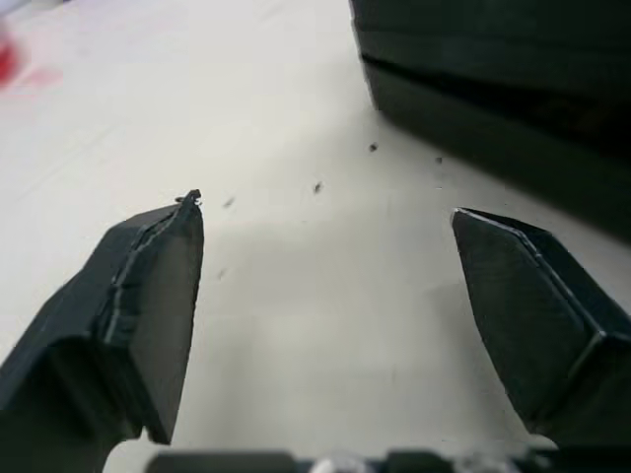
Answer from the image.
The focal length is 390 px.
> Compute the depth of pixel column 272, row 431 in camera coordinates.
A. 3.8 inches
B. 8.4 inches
A.
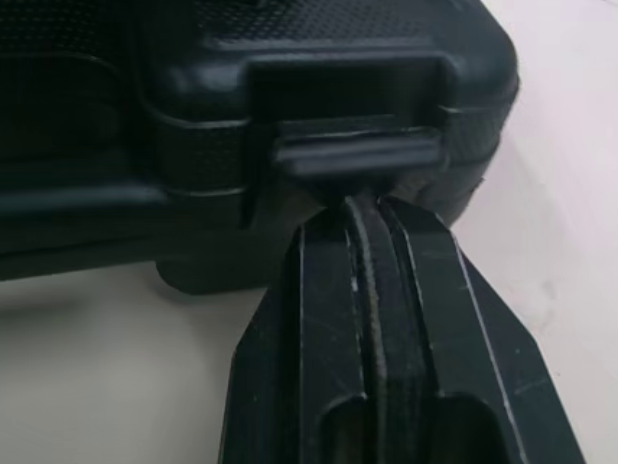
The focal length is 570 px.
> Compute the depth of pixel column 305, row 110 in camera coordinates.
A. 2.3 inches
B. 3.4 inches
B.
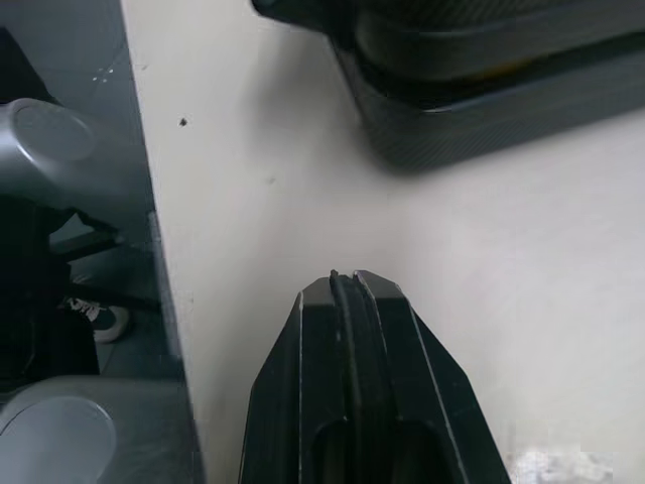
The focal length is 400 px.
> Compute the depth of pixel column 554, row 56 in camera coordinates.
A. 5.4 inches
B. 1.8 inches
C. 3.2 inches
C.
